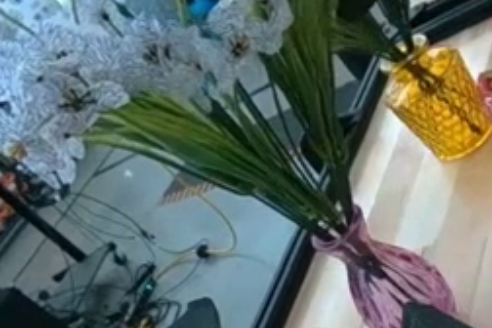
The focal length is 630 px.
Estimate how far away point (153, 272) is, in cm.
324.7
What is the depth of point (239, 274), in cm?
262.2
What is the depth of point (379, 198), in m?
0.59
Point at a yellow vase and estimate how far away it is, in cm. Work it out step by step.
Location: (438, 106)
Opposite edges: (408, 58), (475, 147)
Apparent span = √((475 - 408)² + (147 - 58)²) = 111 px
Real span ≈ 9.5 cm
Depth = focal length × real span / apparent span = 630 × 9.5 / 111 = 53.9 cm
